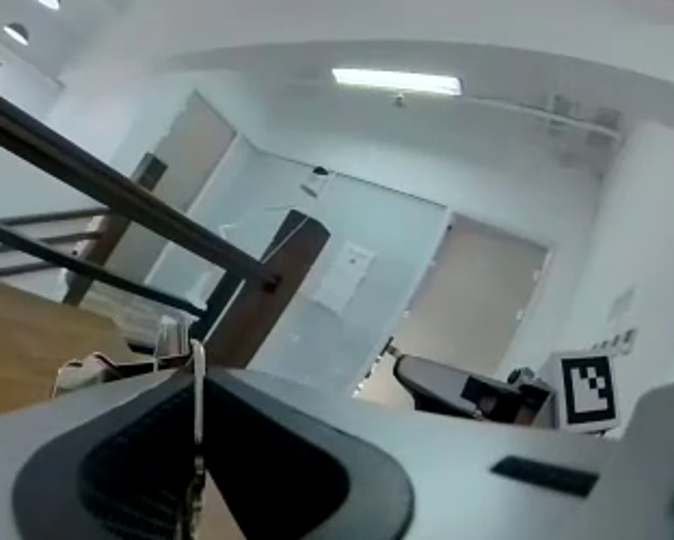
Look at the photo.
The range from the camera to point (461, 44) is 121 centimeters.
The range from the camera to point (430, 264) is 316 centimeters.
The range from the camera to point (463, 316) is 304 centimeters.
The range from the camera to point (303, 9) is 162 centimeters.
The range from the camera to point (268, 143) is 398 centimeters.
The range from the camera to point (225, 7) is 201 centimeters.
